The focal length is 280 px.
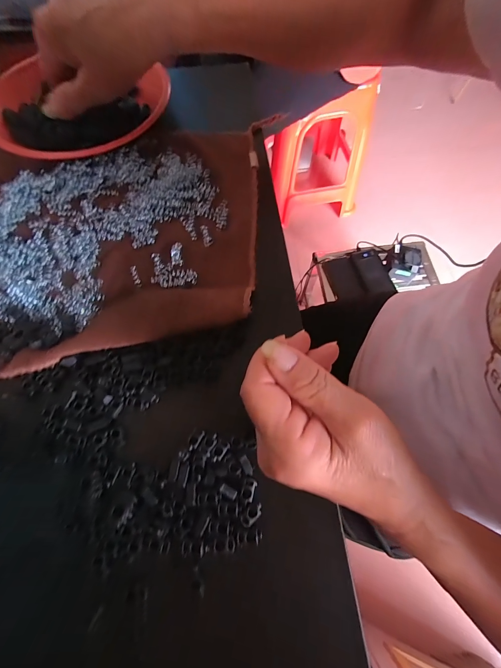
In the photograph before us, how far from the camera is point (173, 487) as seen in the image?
19.0cm

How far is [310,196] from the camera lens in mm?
1076

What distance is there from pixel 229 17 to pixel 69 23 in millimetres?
126

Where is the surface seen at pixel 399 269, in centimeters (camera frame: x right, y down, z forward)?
(37.9, -16.4, 69.9)

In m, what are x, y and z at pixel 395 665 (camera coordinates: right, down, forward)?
(0.277, 0.629, 0.540)

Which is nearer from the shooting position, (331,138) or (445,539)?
(445,539)

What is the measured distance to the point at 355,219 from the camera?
118.7 cm

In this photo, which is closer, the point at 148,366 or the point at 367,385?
the point at 148,366

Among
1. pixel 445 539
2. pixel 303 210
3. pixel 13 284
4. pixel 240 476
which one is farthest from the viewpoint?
pixel 303 210

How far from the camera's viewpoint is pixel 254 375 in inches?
6.13

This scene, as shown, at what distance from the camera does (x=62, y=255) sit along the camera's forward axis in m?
0.254

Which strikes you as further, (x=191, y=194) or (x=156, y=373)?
(x=191, y=194)

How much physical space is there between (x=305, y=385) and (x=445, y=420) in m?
0.185

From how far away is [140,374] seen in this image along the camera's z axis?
21.7 centimetres

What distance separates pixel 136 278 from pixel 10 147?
18.5 centimetres

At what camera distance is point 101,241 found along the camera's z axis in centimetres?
26.2

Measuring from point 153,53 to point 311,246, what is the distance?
42.79 inches

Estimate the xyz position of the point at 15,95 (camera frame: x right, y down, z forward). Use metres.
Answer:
(-0.258, -0.264, 0.312)

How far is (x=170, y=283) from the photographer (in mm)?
244

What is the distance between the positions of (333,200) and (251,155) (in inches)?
36.77

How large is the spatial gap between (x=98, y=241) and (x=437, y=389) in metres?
0.341

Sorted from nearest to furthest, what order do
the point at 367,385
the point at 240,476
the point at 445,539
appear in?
the point at 445,539
the point at 240,476
the point at 367,385

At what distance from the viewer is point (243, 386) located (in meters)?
0.158
